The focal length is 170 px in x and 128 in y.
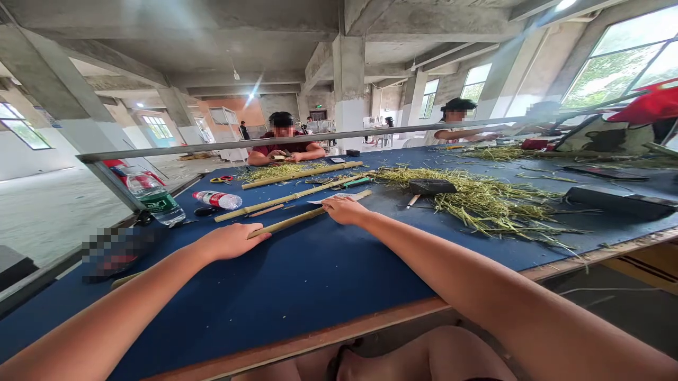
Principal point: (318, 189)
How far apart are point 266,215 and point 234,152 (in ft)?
17.910

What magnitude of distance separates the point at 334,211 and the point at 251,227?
0.647 ft

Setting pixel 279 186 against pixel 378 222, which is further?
pixel 279 186

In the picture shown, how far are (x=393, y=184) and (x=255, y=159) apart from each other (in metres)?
0.921

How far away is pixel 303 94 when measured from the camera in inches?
287.68

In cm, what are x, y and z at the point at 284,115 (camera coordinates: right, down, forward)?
(-25.1, -71.4, 121.5)

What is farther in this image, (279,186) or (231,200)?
(279,186)

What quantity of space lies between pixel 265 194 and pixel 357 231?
16.53 inches

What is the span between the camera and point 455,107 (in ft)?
4.858

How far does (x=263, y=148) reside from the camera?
129.6 cm

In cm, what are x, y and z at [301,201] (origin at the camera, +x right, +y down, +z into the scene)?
(-5.9, 5.8, 57.1)

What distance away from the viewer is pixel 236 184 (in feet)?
2.704

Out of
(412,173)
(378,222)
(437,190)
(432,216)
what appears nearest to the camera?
(378,222)

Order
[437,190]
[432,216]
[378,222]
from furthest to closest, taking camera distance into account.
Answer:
[437,190] > [432,216] > [378,222]

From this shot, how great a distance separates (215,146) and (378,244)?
27.77 inches

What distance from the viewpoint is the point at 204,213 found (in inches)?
21.00

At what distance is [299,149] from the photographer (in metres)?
1.424

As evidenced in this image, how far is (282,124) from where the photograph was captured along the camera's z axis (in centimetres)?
128.0

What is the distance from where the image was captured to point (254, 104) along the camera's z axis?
739.1 centimetres

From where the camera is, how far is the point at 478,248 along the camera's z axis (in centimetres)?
32.1

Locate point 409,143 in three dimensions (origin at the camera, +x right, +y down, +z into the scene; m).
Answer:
(1.051, -0.705, 1.921)

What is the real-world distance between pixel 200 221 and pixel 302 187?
37.7 cm
